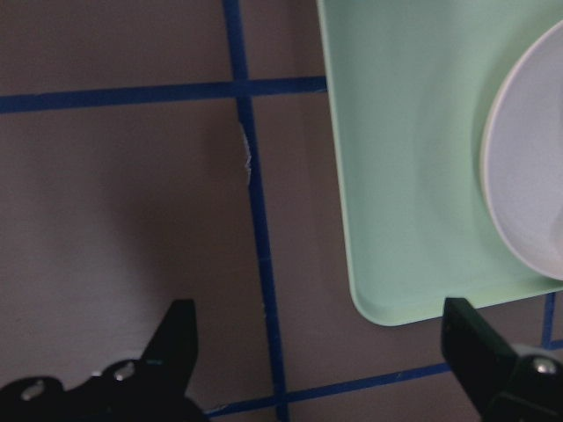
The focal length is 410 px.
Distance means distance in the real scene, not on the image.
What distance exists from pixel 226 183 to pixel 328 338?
0.474 feet

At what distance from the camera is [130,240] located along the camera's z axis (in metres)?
0.27

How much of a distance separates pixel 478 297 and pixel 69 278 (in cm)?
30.2

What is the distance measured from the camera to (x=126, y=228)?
0.27 meters

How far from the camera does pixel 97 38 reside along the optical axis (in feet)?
0.78

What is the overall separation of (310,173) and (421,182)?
83 mm

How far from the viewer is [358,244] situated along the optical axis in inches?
11.75

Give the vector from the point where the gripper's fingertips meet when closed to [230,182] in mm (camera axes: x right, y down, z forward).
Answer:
(-50, -57, 113)

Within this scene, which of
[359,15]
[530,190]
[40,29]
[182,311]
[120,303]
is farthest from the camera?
[530,190]

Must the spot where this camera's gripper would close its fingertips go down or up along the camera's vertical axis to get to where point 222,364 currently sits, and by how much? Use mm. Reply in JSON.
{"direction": "down", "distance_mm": 77}

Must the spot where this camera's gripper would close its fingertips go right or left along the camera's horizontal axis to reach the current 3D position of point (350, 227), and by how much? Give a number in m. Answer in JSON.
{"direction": "right", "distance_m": 0.032}

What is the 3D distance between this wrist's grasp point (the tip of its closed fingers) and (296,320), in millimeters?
156

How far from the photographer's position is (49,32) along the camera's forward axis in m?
0.23

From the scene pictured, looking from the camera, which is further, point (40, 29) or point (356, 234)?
point (356, 234)

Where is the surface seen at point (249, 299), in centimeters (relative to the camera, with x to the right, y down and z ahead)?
(-2.8, 6.5, 29.6)

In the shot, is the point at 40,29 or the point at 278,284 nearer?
the point at 40,29

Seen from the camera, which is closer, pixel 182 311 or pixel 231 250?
pixel 182 311

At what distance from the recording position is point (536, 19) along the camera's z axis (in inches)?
11.00

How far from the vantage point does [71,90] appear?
24.1cm

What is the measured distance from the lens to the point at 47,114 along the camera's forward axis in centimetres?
24.1

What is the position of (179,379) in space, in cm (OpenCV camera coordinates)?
(-3.3, 5.1, 12.3)

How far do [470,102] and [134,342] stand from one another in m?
0.29

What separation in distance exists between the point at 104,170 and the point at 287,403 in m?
0.22

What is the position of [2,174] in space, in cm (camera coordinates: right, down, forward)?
(-17.2, -2.1, 24.6)

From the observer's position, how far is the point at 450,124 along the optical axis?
28.8 cm

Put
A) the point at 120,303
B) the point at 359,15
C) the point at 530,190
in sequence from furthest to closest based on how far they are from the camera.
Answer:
the point at 530,190
the point at 120,303
the point at 359,15

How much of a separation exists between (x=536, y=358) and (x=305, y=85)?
207 mm
